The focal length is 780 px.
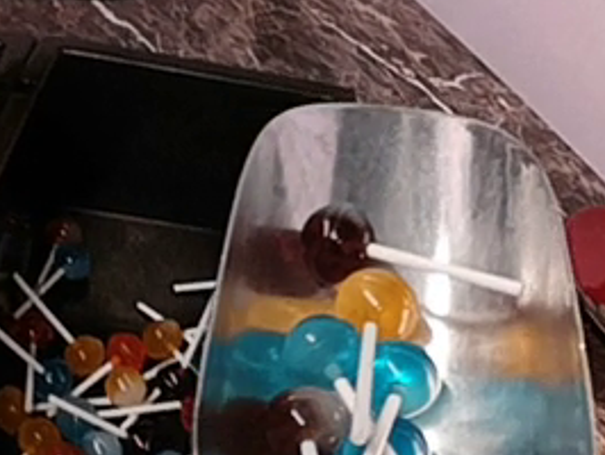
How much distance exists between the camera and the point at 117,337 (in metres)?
0.27

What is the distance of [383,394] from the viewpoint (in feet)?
0.43

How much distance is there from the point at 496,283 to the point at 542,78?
21.67 inches

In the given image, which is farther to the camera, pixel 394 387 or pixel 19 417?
pixel 19 417

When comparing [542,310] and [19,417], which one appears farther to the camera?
[19,417]

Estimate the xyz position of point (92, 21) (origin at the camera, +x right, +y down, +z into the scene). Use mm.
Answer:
(-144, -140, 507)

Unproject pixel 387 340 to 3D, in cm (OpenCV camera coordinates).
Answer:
(1.5, 2.0, 13.9)

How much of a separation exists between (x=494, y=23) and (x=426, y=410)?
0.61 m

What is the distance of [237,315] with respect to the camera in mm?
129

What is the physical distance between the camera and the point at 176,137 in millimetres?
298

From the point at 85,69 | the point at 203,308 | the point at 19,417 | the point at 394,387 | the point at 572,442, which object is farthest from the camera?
the point at 203,308

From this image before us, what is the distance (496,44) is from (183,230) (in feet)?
1.49

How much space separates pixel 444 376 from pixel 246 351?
0.04 m

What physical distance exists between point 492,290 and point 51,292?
0.628ft

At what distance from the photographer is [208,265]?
1.031 feet

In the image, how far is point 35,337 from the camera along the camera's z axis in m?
0.26

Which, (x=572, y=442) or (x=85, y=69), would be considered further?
(x=85, y=69)

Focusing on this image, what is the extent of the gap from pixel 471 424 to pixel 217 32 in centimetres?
46.4

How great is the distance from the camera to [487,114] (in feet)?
1.96

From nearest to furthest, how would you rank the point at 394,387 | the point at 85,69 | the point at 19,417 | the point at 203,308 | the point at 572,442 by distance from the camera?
the point at 572,442, the point at 394,387, the point at 19,417, the point at 85,69, the point at 203,308

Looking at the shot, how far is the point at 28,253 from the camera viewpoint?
0.928 feet

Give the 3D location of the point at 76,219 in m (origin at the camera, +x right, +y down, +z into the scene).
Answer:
(-0.093, -0.004, 0.311)

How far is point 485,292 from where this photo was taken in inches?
5.69
